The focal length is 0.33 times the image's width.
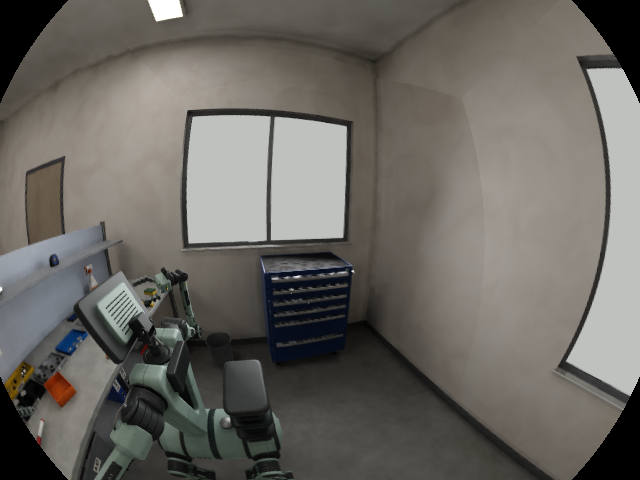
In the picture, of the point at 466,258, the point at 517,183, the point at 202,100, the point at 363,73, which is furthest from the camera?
the point at 363,73

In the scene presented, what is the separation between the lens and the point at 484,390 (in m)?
0.836

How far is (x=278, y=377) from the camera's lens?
1523 mm

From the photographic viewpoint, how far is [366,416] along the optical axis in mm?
1125

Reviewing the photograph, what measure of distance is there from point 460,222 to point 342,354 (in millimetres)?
1604

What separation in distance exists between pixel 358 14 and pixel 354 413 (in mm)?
3237

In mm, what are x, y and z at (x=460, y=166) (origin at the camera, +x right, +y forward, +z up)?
(948, 1134, 496)

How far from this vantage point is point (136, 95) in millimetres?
1086

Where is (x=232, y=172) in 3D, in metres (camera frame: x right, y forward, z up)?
(-0.771, 1.674, 0.595)

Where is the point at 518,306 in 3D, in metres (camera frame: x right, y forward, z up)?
(1.114, 0.757, -0.373)

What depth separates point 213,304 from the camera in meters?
1.753

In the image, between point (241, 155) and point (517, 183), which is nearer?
point (517, 183)

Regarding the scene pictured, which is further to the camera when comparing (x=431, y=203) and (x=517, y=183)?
(x=431, y=203)

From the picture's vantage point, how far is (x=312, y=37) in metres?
1.409

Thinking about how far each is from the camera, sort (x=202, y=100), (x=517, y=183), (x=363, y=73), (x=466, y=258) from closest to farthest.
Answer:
(x=517, y=183), (x=466, y=258), (x=202, y=100), (x=363, y=73)

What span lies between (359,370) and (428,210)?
1.509m

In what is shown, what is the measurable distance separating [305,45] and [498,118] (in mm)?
1940

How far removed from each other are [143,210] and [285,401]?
198.5 centimetres

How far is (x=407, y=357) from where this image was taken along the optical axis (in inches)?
64.76

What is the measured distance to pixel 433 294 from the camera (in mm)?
1423

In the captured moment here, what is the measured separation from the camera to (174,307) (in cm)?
150.3

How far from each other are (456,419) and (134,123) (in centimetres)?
364.8

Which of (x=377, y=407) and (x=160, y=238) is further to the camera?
(x=160, y=238)
